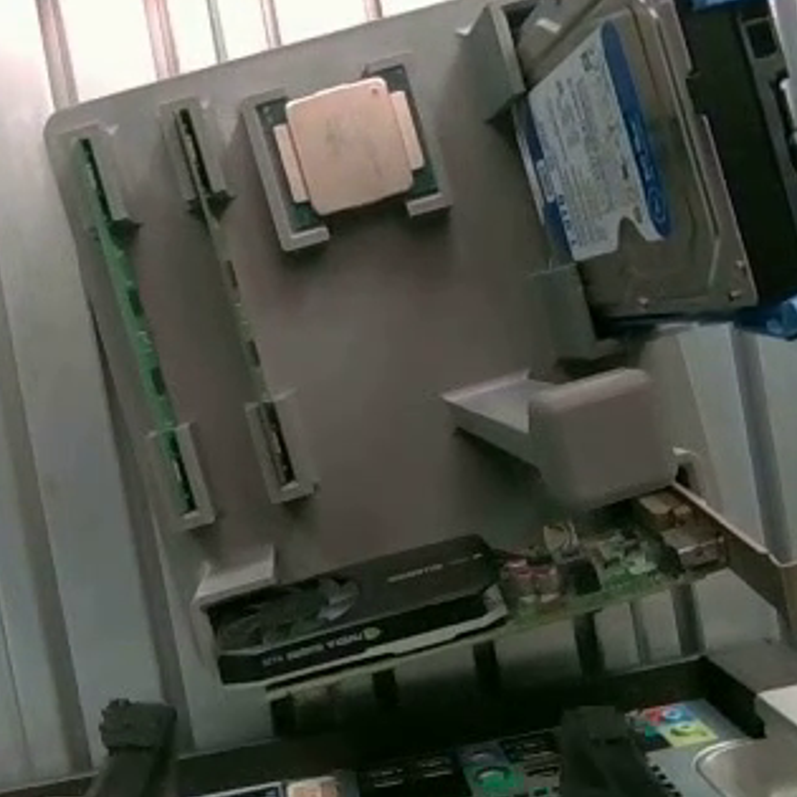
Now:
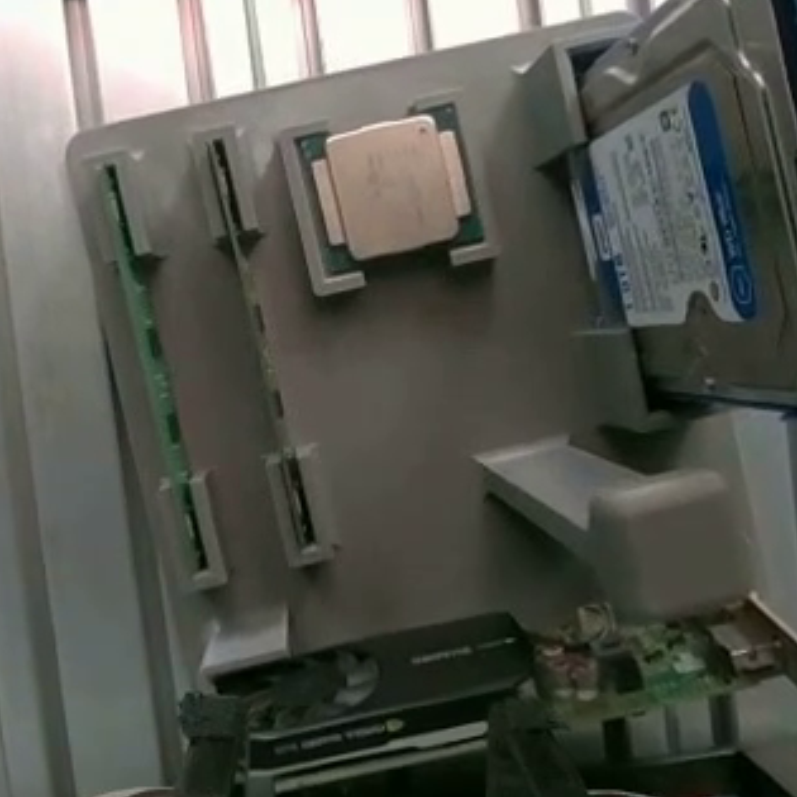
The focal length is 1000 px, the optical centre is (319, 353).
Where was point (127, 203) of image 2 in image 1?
[103, 174]
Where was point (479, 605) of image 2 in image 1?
[451, 531]
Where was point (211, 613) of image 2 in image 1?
[201, 552]
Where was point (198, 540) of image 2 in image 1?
[186, 483]
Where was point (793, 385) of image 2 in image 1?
[704, 290]
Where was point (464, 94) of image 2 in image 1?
[412, 56]
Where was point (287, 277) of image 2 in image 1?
[256, 235]
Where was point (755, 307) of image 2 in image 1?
[669, 223]
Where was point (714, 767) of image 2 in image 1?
[682, 673]
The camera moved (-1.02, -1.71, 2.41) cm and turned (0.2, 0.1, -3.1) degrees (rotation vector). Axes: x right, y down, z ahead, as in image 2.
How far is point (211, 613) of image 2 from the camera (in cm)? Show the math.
Same point in image 1: (201, 552)
Lens distortion: small
Corrected for the turn = (201, 552) rotated by (-0.2, -0.1, 3.1) degrees = (188, 549)
Parallax in y = 549 - 613 = -64 px
Pixels from centre = 549 - 353 = 196 px
Depth = (focal length * move down - pixels from centre * move ahead) / parallax = (1000 * (-1.71) - 196 * 2.41) / (-64) = (-1710 - 472.36) / (-64) = -2182.36 / (-64) = 34.1 cm
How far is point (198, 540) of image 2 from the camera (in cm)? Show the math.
Same point in image 1: (186, 483)
Lens distortion: small
Corrected for the turn = (186, 483) rotated by (-0.2, -0.1, 3.1) degrees = (177, 479)
Parallax in y = 479 - 540 = -61 px
Pixels from centre = 479 - 353 = 126 px
Depth = (focal length * move down - pixels from centre * move ahead) / parallax = (1000 * (-1.71) - 126 * 2.41) / (-61) = (-1710 - 303.66) / (-61) = -2013.66 / (-61) = 33.0 cm
